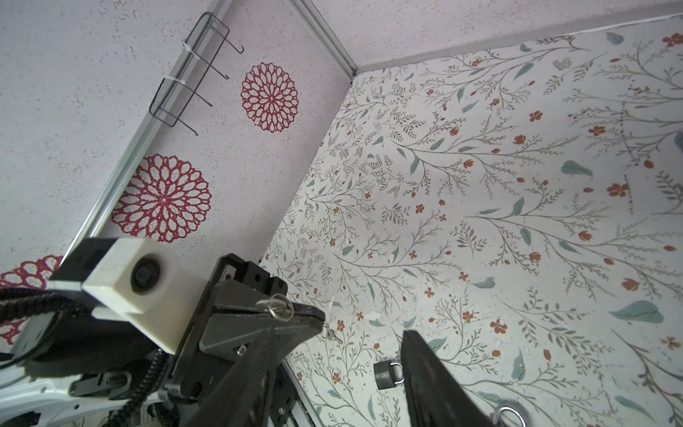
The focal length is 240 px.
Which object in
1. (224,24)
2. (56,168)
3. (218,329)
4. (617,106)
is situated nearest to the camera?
(218,329)

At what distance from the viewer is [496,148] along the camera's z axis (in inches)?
15.09

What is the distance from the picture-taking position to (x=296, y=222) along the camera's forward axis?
26.05 inches

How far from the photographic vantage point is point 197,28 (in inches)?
20.58

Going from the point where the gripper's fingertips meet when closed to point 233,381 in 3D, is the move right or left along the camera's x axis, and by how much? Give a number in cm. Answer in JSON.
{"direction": "left", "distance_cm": 2.9}

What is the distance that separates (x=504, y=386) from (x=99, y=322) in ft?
1.31

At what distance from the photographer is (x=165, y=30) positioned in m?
0.51

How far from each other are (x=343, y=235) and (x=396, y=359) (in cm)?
24.4

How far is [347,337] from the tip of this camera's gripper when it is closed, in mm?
375

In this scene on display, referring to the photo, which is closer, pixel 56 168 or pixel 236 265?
pixel 236 265

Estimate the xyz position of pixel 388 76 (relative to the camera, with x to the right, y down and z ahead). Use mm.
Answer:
(131, -329, 638)

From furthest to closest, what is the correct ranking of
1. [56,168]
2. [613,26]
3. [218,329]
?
1. [56,168]
2. [613,26]
3. [218,329]

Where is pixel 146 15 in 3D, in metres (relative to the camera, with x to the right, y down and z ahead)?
(-0.391, -0.366, 0.484)

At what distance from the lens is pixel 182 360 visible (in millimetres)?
161

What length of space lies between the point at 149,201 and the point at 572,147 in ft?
2.66

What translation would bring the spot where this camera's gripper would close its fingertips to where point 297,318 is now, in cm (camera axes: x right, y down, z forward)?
(-2.6, 1.7, 6.1)

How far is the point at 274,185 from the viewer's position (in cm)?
75.6

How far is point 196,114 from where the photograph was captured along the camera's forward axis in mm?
584

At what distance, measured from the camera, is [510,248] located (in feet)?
1.05

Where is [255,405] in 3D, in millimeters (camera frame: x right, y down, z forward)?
(-27, 60, 77)

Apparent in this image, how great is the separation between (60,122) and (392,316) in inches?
27.37

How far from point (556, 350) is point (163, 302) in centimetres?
37.8

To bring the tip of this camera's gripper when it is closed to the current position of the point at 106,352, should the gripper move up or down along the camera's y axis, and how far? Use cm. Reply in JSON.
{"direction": "down", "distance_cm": 5.3}

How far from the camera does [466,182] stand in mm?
395

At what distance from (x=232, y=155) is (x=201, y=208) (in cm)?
15.8

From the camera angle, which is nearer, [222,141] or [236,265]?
[236,265]

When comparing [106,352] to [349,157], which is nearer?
[106,352]
